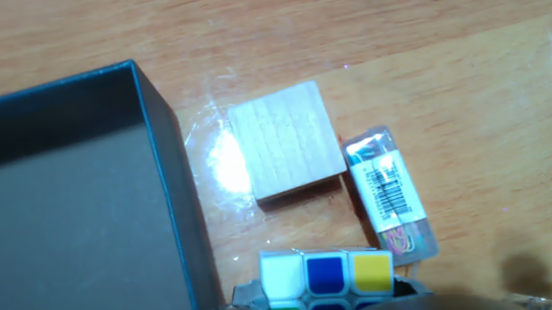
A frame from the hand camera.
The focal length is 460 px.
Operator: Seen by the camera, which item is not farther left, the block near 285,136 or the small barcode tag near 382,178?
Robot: The small barcode tag
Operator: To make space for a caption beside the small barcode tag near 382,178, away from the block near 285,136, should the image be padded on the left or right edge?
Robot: Right
